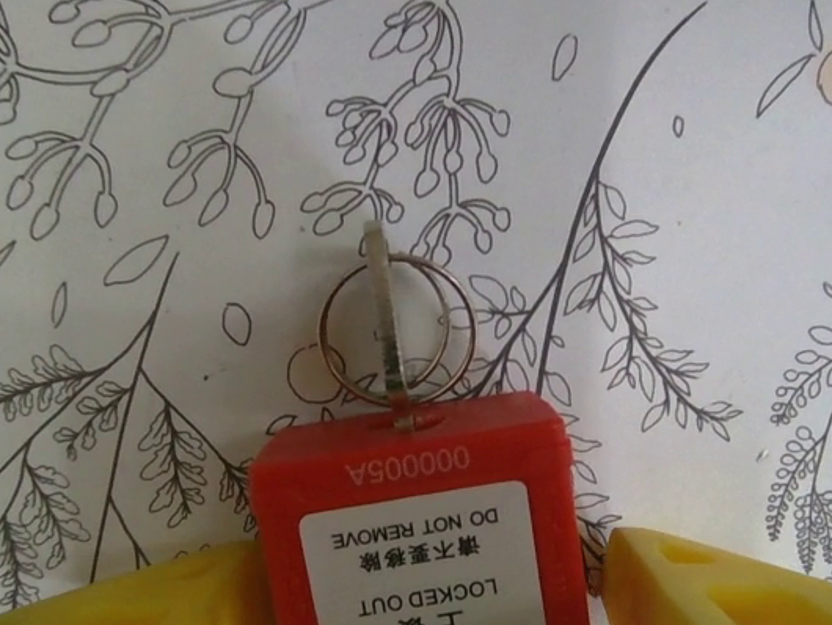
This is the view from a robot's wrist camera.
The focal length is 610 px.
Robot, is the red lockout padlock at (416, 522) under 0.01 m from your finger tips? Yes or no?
no

